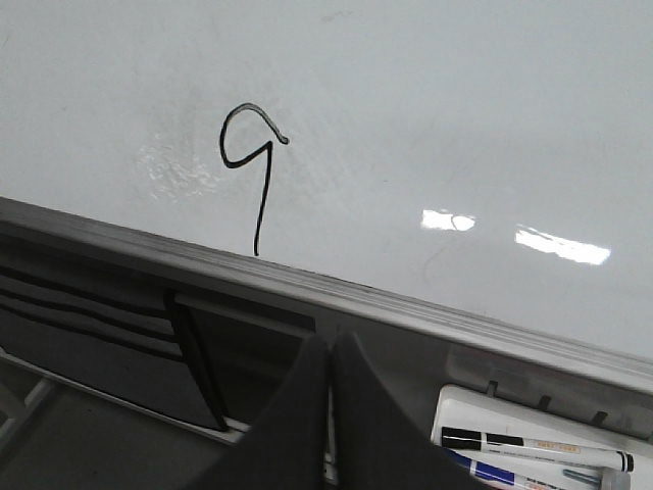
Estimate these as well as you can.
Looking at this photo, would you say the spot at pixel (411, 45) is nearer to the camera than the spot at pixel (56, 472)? Yes.
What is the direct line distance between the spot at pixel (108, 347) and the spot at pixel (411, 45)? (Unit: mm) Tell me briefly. Looks like 501 mm.
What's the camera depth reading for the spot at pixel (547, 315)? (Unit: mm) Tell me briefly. Approximately 288 mm.
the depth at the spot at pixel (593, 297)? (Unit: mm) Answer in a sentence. I'd say 279 mm.
